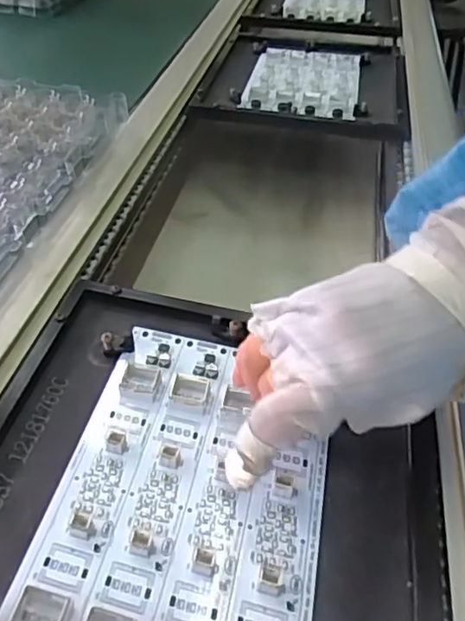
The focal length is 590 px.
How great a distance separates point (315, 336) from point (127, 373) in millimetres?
132

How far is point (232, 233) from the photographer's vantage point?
0.675 meters

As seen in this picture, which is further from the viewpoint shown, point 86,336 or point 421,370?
point 86,336

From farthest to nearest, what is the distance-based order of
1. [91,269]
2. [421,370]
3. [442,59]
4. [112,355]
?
1. [442,59]
2. [91,269]
3. [112,355]
4. [421,370]

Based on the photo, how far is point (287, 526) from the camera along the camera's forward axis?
29.8 cm

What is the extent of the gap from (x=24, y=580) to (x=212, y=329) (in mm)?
179

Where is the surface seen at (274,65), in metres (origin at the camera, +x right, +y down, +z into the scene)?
(0.054, -0.313, 0.734)

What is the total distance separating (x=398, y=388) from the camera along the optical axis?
10.38 inches

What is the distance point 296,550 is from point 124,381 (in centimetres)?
13.0

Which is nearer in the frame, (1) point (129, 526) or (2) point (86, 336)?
(1) point (129, 526)

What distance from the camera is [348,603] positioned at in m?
0.280

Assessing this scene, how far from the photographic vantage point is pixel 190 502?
303 mm

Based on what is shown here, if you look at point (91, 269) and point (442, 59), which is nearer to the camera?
point (91, 269)

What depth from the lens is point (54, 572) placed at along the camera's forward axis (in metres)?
0.272

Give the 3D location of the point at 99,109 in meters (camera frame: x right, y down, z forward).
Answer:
(-0.126, -0.191, 0.535)

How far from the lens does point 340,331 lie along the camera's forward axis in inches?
10.47

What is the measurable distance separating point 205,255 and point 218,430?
342 mm

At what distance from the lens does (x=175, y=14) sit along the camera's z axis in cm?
104.7

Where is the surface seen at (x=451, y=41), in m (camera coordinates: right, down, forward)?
(0.721, -0.886, 1.939)

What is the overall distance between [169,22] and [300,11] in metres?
0.268

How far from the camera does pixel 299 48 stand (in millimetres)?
772

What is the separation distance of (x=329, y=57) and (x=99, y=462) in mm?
637

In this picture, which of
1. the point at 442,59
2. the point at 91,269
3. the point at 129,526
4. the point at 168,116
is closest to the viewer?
the point at 129,526
